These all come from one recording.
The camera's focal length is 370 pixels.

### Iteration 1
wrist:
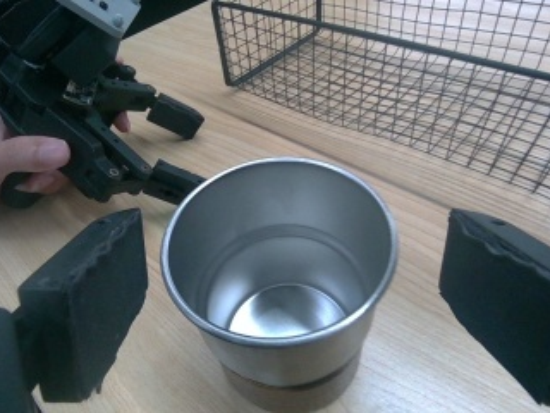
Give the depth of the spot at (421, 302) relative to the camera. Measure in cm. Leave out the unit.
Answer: 19.3
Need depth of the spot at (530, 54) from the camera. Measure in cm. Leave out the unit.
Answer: 35.2
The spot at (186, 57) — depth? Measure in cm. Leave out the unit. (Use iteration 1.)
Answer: 42.4

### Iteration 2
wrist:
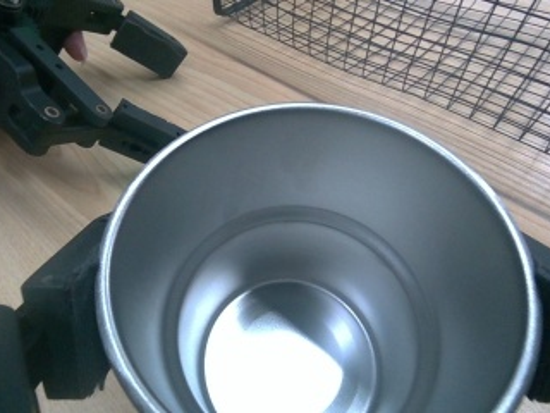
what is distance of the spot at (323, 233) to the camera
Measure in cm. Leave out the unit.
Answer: 11.1
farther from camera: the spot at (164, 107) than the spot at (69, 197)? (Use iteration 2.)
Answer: yes
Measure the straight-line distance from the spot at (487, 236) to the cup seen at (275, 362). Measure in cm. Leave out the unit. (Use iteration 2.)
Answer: 6.6
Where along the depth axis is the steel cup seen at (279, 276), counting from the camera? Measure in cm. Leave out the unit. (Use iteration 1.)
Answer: 18.6
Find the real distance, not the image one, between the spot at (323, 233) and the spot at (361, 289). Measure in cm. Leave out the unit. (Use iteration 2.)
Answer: 2.1
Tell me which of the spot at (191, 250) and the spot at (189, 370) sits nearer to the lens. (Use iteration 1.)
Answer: spot at (191, 250)
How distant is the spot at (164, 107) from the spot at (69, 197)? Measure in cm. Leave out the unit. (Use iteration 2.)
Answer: 7.8
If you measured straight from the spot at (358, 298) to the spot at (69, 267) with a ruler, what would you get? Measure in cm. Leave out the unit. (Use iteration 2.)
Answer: 8.2
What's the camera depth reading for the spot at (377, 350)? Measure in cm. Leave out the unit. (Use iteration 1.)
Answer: 17.7
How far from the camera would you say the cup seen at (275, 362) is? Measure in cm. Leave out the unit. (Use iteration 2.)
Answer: 10.9
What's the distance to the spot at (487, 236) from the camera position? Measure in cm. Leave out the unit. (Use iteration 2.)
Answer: 8.1
